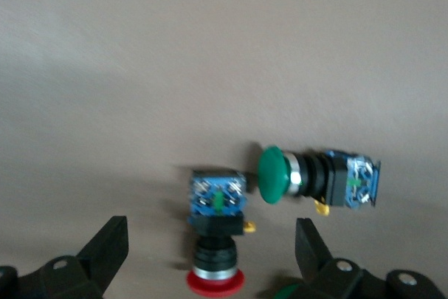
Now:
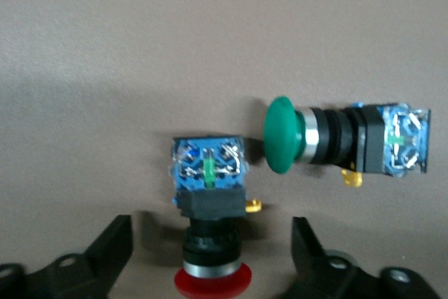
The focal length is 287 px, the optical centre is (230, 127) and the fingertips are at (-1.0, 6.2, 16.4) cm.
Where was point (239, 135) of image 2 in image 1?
[239, 170]
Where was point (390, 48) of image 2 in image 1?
[355, 110]
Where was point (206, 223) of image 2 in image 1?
[213, 239]
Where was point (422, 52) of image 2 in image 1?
[378, 114]
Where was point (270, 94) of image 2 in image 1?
[264, 139]
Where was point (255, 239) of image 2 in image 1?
[246, 249]
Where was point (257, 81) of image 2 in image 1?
[254, 129]
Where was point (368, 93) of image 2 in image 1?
[337, 144]
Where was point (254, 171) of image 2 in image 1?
[249, 198]
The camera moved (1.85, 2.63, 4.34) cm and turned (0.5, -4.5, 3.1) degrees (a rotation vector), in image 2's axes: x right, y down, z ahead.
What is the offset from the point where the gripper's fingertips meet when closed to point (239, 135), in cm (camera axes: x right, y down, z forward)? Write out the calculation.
In image 1: (239, 170)
Lens distortion: small
Corrected for the turn = (239, 170) rotated by (-0.5, 4.5, -3.1) degrees = (264, 172)
Parallax in y = 172 − 135 = 37 px
Pixels from centre = 172 − 127 = 45 px
Depth = (focal length × move down − pixels from centre × move ahead) ÷ parallax = (287 × 2.63 − 45 × 4.34) ÷ 37 = (754.81 − 195.3) ÷ 37 = 559.51 ÷ 37 = 15.1 cm
Right of the camera = (x − centre x) × depth ÷ focal length = (239 − 230) × 15.1 ÷ 287 = 0.5 cm
Down from the camera = (y − centre y) × depth ÷ focal length = (135 − 127) × 15.1 ÷ 287 = 0.4 cm
From the fingertips = (right, down, depth) − fingertips = (0.5, 0.4, 15.1) − (-1.0, 6.2, 16.4) = (1.5, -5.8, -1.3) cm
Between the fingers? no
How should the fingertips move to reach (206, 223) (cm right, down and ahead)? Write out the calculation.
In image 1: (213, 239)
Lens distortion: small
Corrected for the turn = (213, 239) rotated by (-0.5, 4.5, -3.1) degrees = (242, 242)
Parallax in x = 242 − 206 = 36 px
Pixels from centre = 242 − 230 = 12 px
Depth = (focal length × move right − pixels from centre × move ahead) ÷ parallax = (287 × 1.85 − 12 × 4.34) ÷ 36 = (530.95 − 52.08) ÷ 36 = 478.87 ÷ 36 = 13.3 cm
Right of the camera = (x − centre x) × depth ÷ focal length = (206 − 230) × 13.3 ÷ 287 = -1.1 cm
Down from the camera = (y − centre y) × depth ÷ focal length = (223 − 127) × 13.3 ÷ 287 = 4.4 cm
From the fingertips = (right, down, depth) − fingertips = (-1.1, 4.4, 13.3) − (-1.0, 6.2, 16.4) = (-0.1, -1.8, -3.1) cm
Between the fingers? no
